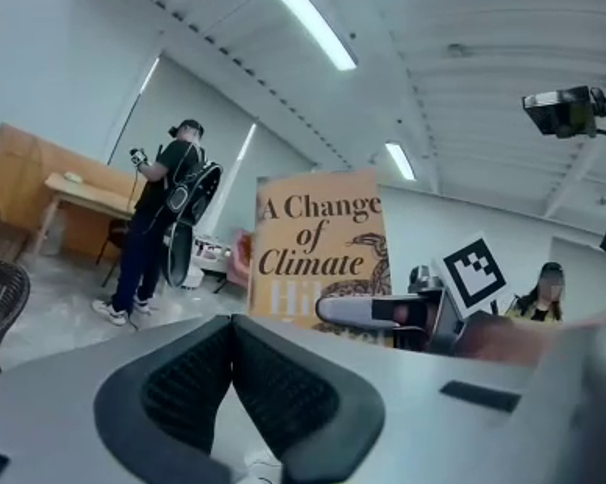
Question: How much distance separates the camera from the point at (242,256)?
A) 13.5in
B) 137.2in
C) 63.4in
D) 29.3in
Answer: B) 137.2in

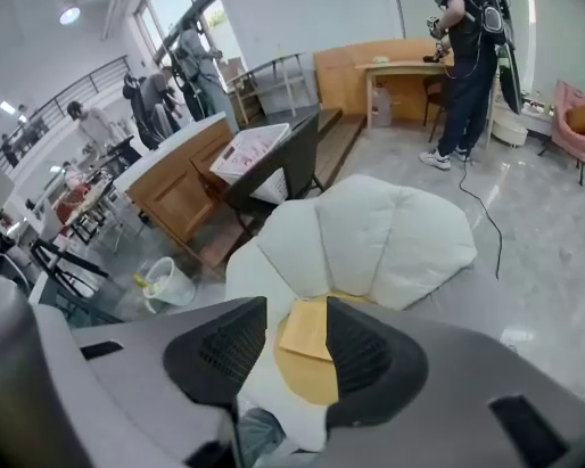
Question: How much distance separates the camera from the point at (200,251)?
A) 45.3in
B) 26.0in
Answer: A) 45.3in

